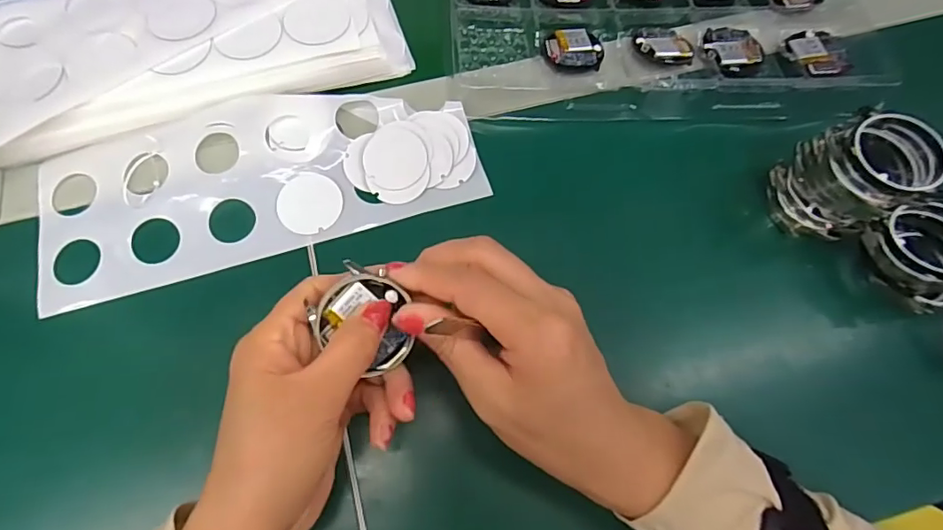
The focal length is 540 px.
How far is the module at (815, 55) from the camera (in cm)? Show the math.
Edge pixels: (780, 54), (846, 55)
Real size ≈ 4.7 cm
Apparent size = √((846 - 780)² + (55 - 54)²) = 66 px
Distance = focal length · real size / apparent size = 540 · 4.7 / 66 = 38.5 cm
